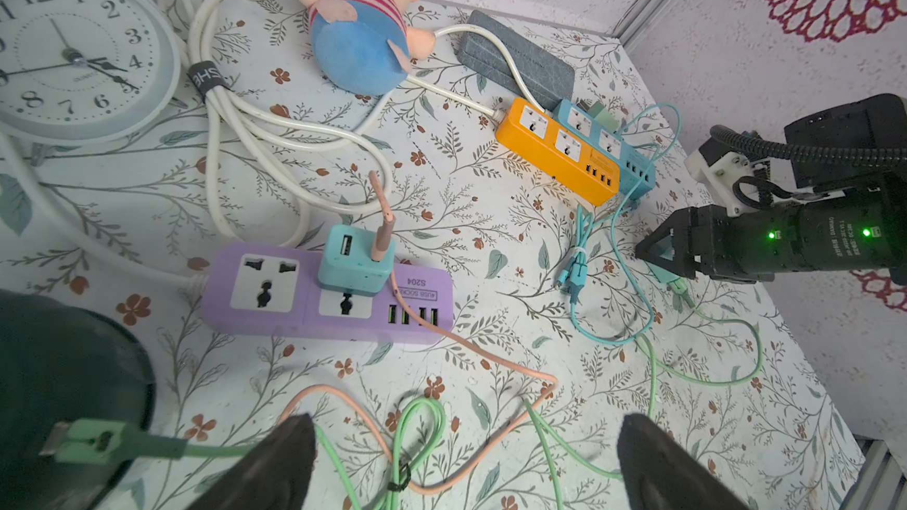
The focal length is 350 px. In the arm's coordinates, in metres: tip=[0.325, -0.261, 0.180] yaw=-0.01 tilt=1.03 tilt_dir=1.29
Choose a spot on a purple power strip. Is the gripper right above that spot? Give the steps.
Purple power strip: at (302, 320)
Going straight down, the gripper lands at: (368, 438)
Error right in the image ≈ -0.054 m
Error up in the image ≈ 0.059 m
Image right, in the arm's axes = (cos(yaw), sin(yaw)) = (cos(-0.01), sin(-0.01)) = (1.000, -0.010)
Image up, in the arm's axes = (-sin(yaw), cos(yaw)) = (0.010, 1.000)
Move = error right × image right + error up × image up = -0.054 × (1.000, -0.010) + 0.059 × (0.010, 1.000) = (-0.053, 0.060) m
Target = tip + move = (0.325, -0.261) + (-0.053, 0.060) = (0.272, -0.201) m
Distance to move = √((-0.053)² + 0.060²) = 0.080 m
Lined up (within 0.02 m)? 0.080 ≥ 0.02, so no
